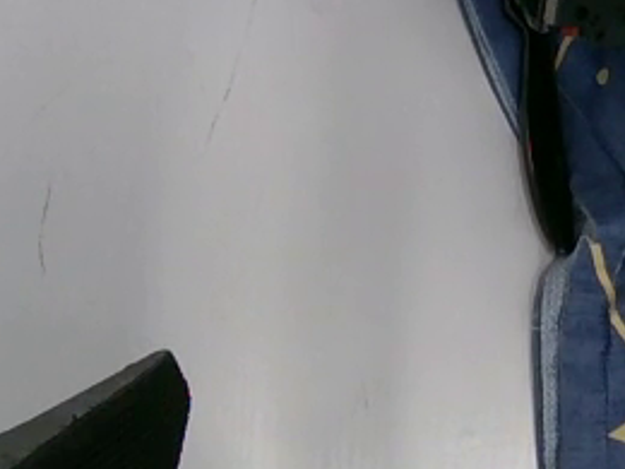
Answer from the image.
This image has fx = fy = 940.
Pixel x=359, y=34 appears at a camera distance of 36.9 cm.
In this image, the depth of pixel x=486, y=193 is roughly 36.1 cm.
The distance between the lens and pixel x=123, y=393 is 12.9 cm.
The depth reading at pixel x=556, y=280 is 34.9 cm.
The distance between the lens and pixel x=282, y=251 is 34.8 cm.
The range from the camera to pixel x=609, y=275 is 34.0 cm.
